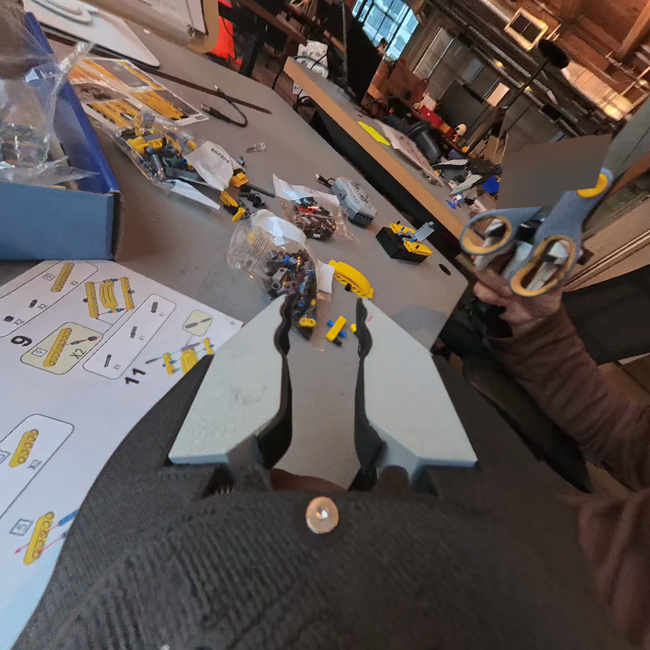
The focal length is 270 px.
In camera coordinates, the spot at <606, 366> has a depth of 4098 millimetres.
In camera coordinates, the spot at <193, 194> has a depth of 276 millimetres.
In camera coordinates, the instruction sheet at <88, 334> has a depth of 161 millimetres.
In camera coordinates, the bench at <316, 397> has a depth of 225 millimetres.
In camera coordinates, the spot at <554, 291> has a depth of 323 millimetres.
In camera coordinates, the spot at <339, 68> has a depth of 2835 millimetres.
